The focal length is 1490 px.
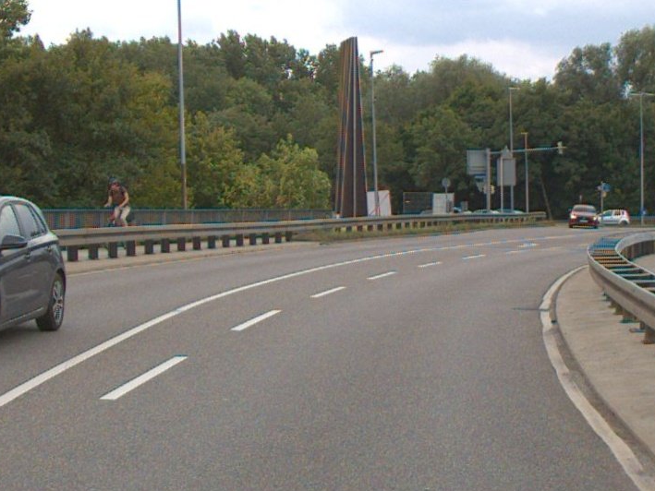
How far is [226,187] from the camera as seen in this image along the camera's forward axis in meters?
61.8

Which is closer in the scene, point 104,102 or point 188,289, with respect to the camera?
point 188,289

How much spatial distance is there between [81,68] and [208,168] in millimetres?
13529

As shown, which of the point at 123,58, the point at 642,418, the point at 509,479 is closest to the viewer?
the point at 509,479

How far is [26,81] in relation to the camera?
4615 centimetres

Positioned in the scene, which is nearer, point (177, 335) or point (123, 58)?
point (177, 335)

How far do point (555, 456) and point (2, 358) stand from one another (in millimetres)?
6082

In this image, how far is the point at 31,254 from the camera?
15.3 meters

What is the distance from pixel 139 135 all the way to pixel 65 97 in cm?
265

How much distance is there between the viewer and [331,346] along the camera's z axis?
15139mm

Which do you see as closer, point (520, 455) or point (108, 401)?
point (520, 455)

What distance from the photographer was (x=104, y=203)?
47.1 meters

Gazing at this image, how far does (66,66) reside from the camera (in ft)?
153

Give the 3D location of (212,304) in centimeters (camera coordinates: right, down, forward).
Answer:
(-155, 75, 2009)

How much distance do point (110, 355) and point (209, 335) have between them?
223 centimetres

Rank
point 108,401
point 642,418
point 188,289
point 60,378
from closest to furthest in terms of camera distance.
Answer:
point 642,418
point 108,401
point 60,378
point 188,289

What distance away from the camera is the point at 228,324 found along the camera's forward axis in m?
17.3

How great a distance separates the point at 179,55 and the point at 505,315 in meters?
29.0

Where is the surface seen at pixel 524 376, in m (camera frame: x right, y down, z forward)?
(1.73, 1.09, 13.11)

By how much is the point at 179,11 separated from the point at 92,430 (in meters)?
39.0

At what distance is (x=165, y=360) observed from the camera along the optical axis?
13489mm

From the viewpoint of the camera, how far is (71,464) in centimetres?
848

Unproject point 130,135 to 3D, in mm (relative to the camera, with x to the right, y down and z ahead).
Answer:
(-6289, -3363, 47534)
